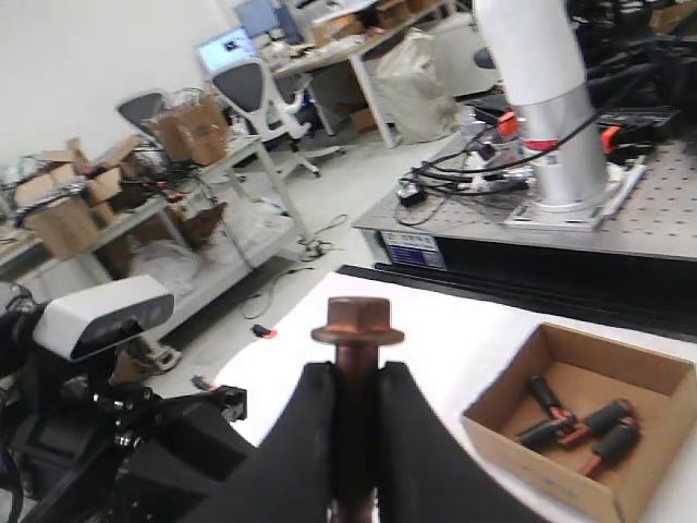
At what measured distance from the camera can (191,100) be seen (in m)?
2.383

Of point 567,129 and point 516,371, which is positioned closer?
point 516,371

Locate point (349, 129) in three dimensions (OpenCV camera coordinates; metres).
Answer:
(-0.042, -0.829, 4.041)

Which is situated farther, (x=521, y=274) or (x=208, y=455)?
(x=521, y=274)

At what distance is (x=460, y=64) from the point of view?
3.387 metres

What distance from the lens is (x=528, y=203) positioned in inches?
30.20

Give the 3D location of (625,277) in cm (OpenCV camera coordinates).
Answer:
(32.2, 4.6, 63.7)

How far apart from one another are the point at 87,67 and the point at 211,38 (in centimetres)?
90.8

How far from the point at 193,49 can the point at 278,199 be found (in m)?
1.552

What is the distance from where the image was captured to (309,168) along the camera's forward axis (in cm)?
357.5

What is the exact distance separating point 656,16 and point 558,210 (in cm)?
52.1

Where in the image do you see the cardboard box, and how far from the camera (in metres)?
(643,381), 0.508 metres

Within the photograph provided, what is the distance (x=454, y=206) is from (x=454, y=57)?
2779 millimetres

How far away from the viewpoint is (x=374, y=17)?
11.601ft

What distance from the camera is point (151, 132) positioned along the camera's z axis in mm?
2465

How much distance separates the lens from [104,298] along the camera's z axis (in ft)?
0.811

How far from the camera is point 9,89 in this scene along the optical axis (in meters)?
3.169

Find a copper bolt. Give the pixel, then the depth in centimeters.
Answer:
(356, 328), 10.4 centimeters

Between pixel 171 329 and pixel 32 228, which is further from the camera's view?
pixel 171 329
